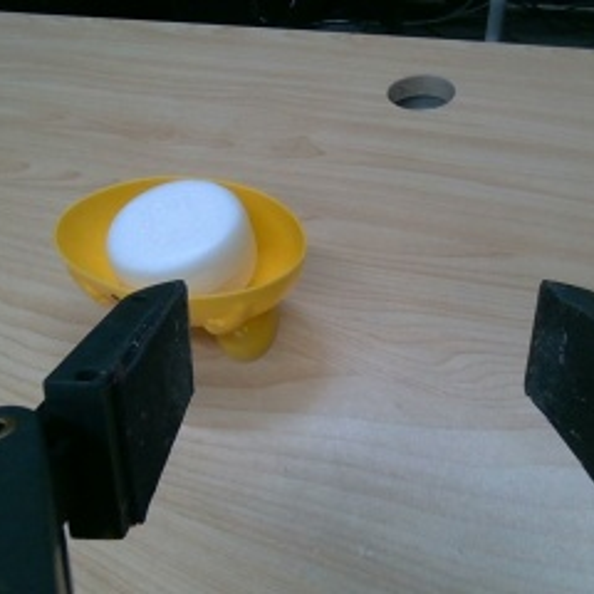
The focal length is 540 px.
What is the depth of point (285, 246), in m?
0.246
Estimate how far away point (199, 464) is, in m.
0.230
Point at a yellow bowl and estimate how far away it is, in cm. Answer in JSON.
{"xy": [233, 315], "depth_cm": 22.6}
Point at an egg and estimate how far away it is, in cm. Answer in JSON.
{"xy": [179, 236], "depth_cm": 23.1}
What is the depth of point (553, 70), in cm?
40.0
